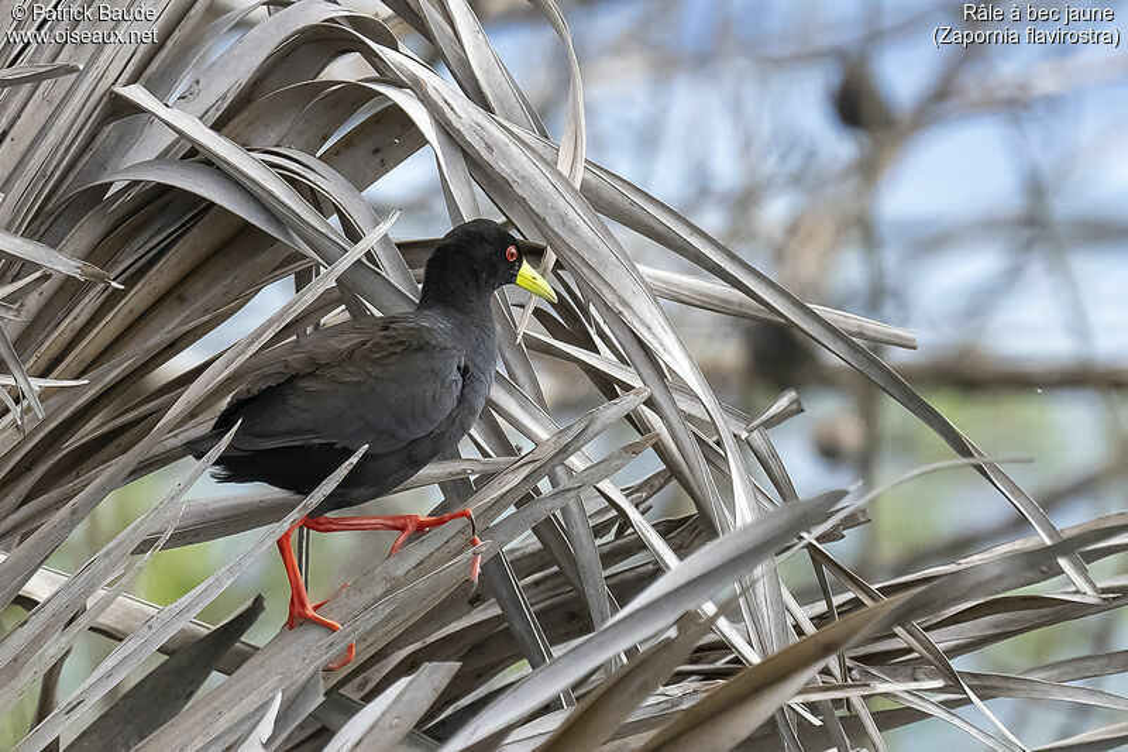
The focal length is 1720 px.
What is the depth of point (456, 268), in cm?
89.1
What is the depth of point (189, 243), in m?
0.83
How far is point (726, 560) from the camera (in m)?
0.50
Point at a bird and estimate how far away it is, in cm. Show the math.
Position in the image: (374, 397)
Edges: (281, 553), (522, 240)
Size in pixels = √((522 − 281)² + (553 − 240)²) = 395 px
Real size ≈ 18.5 cm
Distance = focal length × real size / size in pixels = 1720 × 18.5 / 395 = 80.6 cm
